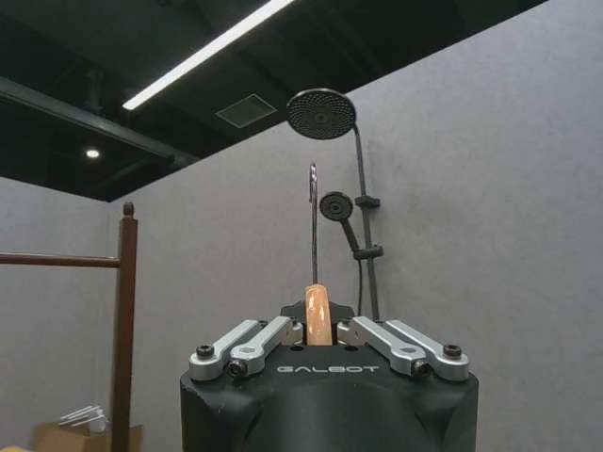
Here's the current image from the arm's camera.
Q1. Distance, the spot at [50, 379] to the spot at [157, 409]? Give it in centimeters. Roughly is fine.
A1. 64

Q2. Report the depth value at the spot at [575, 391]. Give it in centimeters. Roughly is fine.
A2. 75

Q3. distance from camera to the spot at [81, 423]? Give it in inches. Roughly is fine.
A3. 66

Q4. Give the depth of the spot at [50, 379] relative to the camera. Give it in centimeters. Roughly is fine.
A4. 171

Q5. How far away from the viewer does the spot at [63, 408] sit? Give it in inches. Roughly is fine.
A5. 68

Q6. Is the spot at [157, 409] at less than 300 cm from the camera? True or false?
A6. True

